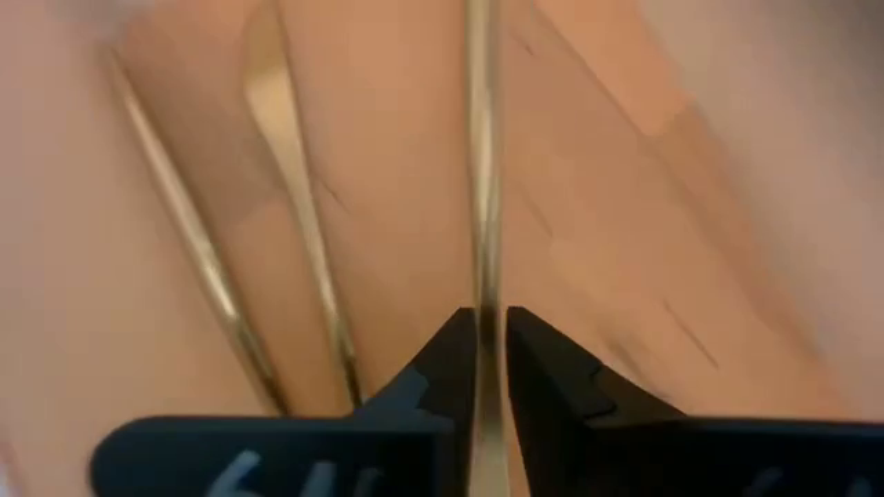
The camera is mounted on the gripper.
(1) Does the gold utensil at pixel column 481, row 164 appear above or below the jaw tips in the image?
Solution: Above.
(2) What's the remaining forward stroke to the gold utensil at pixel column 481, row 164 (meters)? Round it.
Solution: 0.05 m forward.
